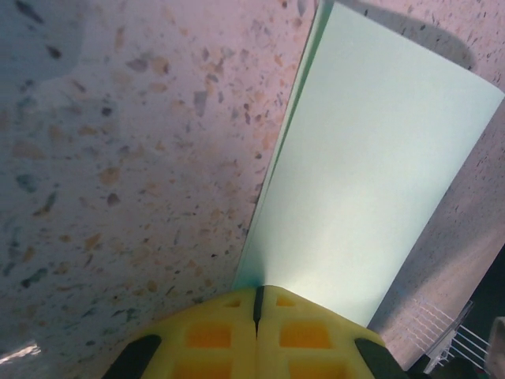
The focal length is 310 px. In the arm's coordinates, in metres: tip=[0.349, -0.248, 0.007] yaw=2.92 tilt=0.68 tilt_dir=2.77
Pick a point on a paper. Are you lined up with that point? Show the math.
Paper: pixel (387, 120)
Where the gripper would land if it went straight down: (253, 299)
Offset right in the image: about 0.051 m
Offset up in the image: about 0.045 m
Image right, in the arm's axes = (cos(yaw), sin(yaw)) = (cos(2.92), sin(2.92)) = (-0.976, 0.220)
Image up, in the arm's axes = (-sin(yaw), cos(yaw)) = (-0.220, -0.976)
Move = offset right * image right + offset up * image up = 0.051 * (-0.976, 0.220) + 0.045 * (-0.220, -0.976) = (-0.060, -0.033) m
Target = tip + move = (0.349, -0.248) + (-0.060, -0.033) = (0.289, -0.281) m
Distance to move = sqrt((-0.060)^2 + (-0.033)^2) = 0.068 m
Lined up (within 0.02 m)? 0.068 >= 0.02, so no
